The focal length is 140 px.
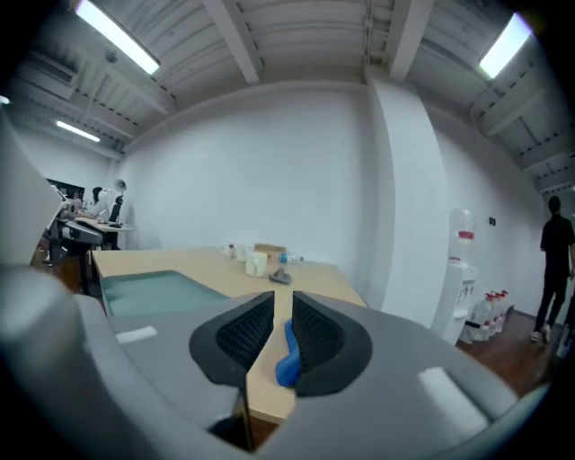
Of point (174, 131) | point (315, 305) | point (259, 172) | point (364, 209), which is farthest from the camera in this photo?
point (174, 131)

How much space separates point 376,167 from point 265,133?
43.55 inches

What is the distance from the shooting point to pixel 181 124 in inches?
63.45

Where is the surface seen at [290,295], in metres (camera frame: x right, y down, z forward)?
(0.017, 0.217, 0.398)

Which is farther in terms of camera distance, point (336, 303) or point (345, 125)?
point (345, 125)

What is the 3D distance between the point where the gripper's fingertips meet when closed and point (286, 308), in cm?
25.8

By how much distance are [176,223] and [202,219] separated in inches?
19.10

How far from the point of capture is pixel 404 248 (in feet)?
2.19

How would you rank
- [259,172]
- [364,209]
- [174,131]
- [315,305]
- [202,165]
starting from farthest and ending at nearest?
[174,131] → [202,165] → [259,172] → [364,209] → [315,305]

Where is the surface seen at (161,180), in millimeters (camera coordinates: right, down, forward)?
(-1925, -713, 1618)

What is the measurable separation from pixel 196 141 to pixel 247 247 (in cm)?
177.2

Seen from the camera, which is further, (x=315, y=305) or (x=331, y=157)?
(x=331, y=157)

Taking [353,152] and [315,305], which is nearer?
[315,305]

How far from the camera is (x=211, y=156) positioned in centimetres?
137.5

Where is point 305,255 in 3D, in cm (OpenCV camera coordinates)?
(16.4, 23.5, 105.5)

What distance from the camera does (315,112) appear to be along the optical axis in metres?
1.12

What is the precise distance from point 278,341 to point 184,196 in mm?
1852

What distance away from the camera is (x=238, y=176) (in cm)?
126.1

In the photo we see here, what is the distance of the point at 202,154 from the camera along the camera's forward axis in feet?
4.65

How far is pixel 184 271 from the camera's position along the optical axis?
1.380 ft

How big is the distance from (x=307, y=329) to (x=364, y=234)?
106.3 cm

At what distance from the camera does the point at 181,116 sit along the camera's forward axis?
5.407 ft

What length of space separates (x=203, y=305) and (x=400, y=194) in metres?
1.09

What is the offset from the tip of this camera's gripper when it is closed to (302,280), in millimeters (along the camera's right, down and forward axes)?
(79, 179, 442)

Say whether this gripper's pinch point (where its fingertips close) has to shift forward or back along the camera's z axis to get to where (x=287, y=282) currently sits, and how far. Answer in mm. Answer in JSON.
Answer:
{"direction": "forward", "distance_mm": 375}

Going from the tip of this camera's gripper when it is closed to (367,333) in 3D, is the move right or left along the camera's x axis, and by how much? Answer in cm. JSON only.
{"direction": "right", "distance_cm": 4.5}

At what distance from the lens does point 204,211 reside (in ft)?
4.40
